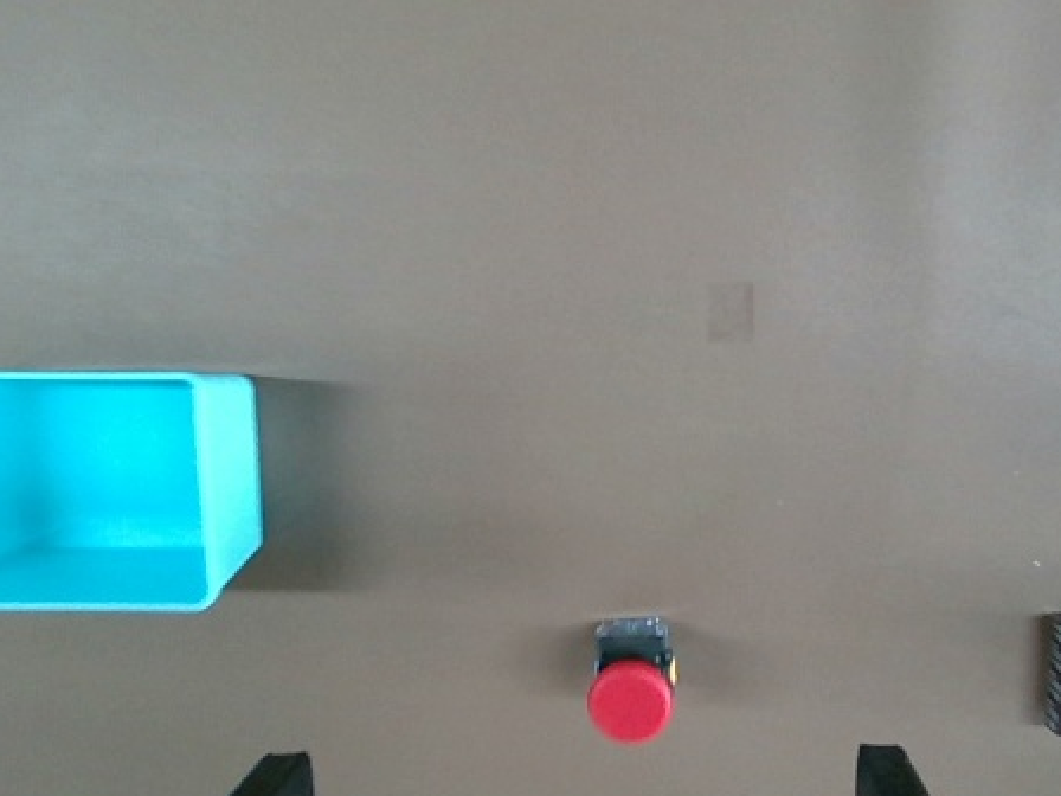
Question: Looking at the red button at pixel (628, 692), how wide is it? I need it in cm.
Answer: 4 cm

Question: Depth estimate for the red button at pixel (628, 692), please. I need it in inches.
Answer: 16 in

